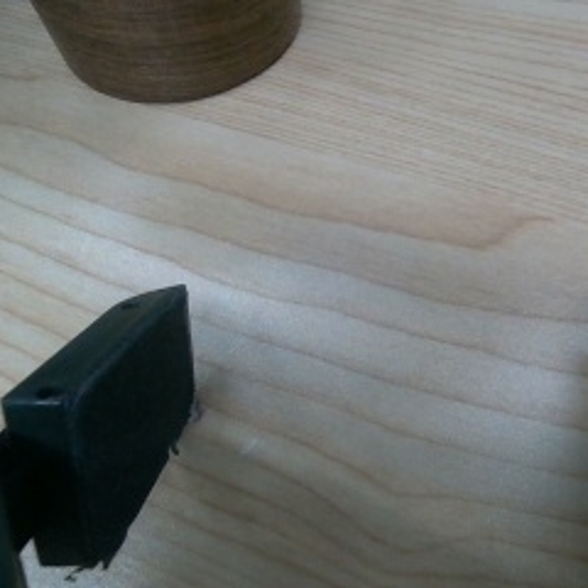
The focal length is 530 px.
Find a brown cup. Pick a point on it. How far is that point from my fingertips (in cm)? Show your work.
Where the fingertips would meet: pixel (396, 324), depth ≈ 11.2 cm
Brown cup: pixel (167, 42), depth ≈ 12.1 cm
Ahead = object depth - fingertip depth = 12.1 - 11.2 = 0.9 cm
Right of the fingertips ≈ -5.1 cm
Down from the fingertips ≈ -6.4 cm
Distance = sqrt(ahead^2 + right^2 + down^2) = sqrt(0.9^2 + (-5.1)^2 + (-6.4)^2) = 8.2 cm
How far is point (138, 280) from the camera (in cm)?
11.3
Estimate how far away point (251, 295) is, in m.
0.11
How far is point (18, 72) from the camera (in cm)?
14.3
